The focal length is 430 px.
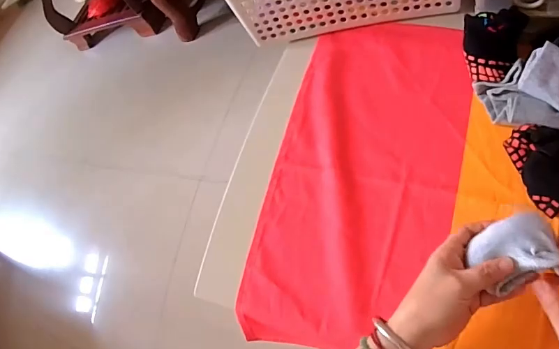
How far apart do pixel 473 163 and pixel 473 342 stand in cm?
20.4

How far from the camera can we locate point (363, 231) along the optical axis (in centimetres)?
46.5

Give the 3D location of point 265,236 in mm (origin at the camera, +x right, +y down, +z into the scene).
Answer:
(-17, 74, 514)

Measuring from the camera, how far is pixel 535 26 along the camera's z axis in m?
0.465

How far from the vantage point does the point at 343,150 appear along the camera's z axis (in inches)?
20.21

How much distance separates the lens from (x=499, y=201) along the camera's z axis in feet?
1.396

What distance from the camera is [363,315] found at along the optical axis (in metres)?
0.428

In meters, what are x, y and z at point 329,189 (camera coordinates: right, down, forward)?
(0.058, 0.018, 0.500)

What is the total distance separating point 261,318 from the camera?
47.5 centimetres

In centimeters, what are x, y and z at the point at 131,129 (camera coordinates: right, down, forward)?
(-54.9, -18.1, 150.5)

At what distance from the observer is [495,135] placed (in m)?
0.455

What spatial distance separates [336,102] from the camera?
0.547m

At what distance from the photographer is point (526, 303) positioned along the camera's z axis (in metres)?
0.366
